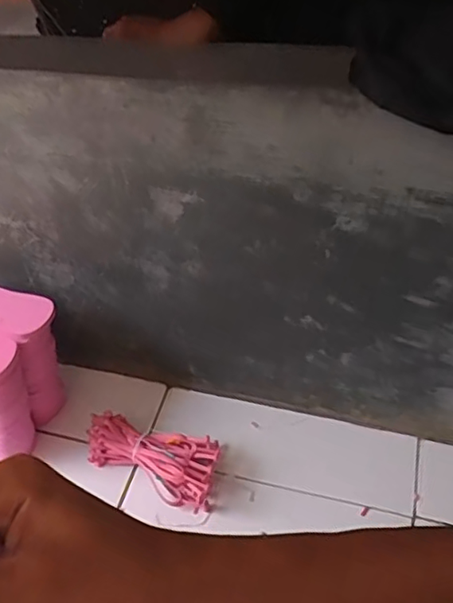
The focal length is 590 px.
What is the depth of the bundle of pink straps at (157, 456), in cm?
86.3
